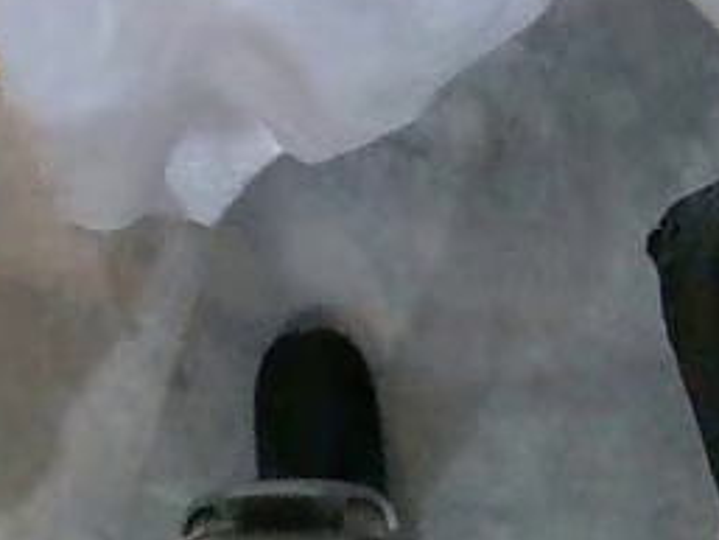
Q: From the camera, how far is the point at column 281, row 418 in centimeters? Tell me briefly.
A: 61.4 cm or so.
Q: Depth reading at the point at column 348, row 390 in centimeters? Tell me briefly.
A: Close to 61.6 cm.
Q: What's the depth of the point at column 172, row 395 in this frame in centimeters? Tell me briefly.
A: About 64.3 cm from the camera.
